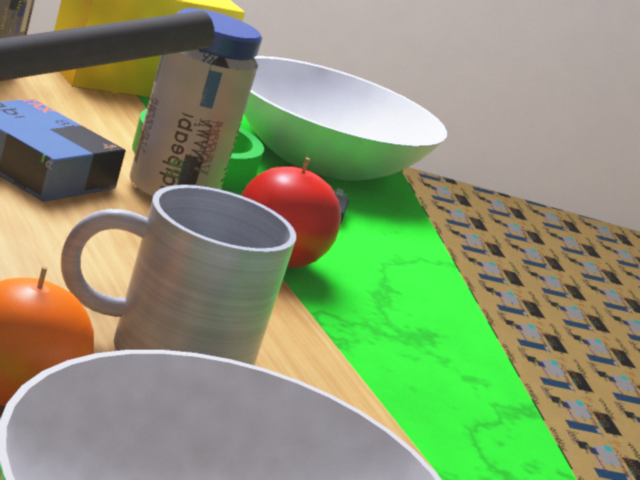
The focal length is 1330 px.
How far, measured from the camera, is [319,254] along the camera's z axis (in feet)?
2.709

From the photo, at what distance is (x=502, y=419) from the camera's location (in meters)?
0.741

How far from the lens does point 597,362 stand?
10.631 ft

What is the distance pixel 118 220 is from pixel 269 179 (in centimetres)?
18.2

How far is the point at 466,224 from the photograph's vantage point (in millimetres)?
3907

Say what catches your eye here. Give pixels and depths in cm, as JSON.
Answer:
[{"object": "mug", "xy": [191, 272], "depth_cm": 63.7}, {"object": "jar", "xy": [197, 110], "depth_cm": 84.6}]

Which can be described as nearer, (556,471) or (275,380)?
(275,380)

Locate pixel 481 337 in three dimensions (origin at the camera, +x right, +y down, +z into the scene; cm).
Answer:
(10.2, 6.1, 83.9)

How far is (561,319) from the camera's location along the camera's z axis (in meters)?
3.433

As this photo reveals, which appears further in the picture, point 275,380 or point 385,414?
point 385,414

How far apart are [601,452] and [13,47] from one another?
2306mm

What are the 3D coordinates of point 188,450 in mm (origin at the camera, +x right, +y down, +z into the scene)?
(-57, 91, 578)

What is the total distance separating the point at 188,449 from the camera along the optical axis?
1.898ft

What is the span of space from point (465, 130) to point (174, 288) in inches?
143.34

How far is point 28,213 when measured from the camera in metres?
0.798

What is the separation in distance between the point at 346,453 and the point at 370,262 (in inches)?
12.94

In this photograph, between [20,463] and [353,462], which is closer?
[20,463]

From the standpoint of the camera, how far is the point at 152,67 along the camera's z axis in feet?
3.514
